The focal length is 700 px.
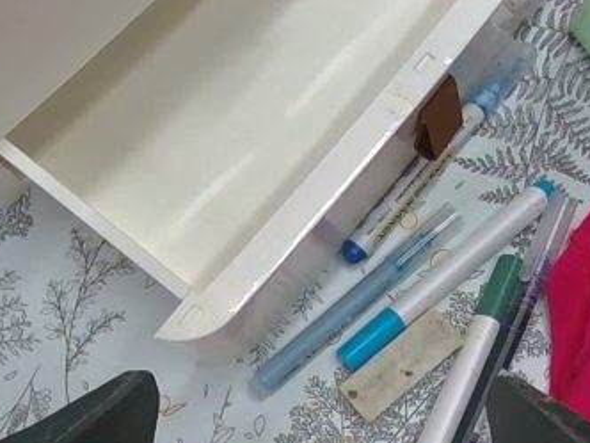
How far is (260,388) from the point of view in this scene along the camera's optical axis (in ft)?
0.98

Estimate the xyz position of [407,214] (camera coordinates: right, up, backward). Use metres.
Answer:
(0.052, 0.003, -0.321)

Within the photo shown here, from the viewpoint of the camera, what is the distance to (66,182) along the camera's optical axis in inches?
13.03

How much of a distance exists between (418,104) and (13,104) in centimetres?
14.0

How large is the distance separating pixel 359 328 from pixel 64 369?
0.13 m

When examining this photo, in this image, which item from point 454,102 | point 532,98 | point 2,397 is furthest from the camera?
point 532,98

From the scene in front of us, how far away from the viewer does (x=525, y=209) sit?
30.7 cm

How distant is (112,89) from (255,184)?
8.3 centimetres

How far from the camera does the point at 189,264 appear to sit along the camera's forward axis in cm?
31.7

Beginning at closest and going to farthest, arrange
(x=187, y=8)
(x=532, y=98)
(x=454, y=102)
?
(x=454, y=102) < (x=532, y=98) < (x=187, y=8)

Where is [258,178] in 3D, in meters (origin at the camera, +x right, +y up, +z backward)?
(-0.016, 0.019, -0.328)

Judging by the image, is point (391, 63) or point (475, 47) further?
point (391, 63)

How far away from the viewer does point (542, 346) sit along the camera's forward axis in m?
0.30

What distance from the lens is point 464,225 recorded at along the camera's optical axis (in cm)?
31.8

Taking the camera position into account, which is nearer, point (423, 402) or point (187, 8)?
point (423, 402)

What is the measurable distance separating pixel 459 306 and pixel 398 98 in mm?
103

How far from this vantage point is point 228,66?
346mm

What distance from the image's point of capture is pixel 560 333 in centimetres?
29.4

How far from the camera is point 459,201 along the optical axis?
1.054 feet

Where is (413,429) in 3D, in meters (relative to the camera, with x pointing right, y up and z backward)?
(0.051, -0.089, -0.290)

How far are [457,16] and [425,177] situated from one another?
3.04 inches

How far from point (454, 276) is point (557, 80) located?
0.366 ft

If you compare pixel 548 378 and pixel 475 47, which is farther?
pixel 475 47
